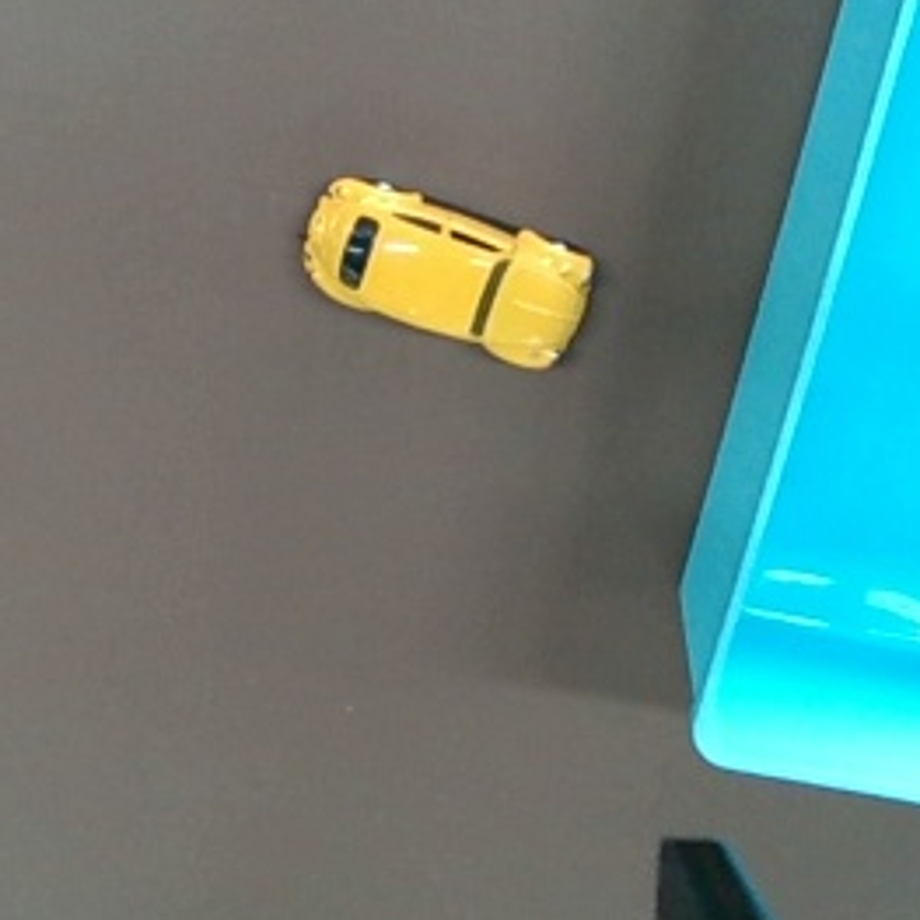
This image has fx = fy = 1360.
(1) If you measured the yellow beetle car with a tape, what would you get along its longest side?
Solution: 106 millimetres
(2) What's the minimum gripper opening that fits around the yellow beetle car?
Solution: 43 millimetres
